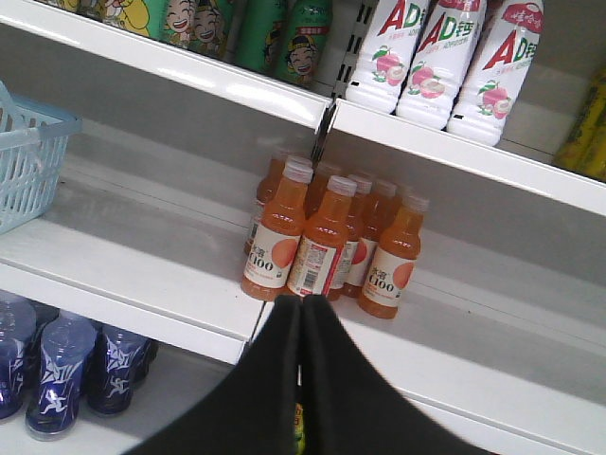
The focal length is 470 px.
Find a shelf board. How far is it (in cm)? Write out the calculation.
Location: (295, 104)
Edge pixels: (157, 75), (167, 44)
Size in pixels = √((167 − 157)² + (75 − 44)²) = 33 px
Actual size ≈ 3.2 cm
Depth = focal length × actual size / size in pixels = 470 × 3.2 / 33 = 45.6 cm
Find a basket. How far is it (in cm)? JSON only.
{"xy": [36, 130], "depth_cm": 56.4}
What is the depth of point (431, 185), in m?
0.84
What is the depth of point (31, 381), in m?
0.72
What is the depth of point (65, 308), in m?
0.56
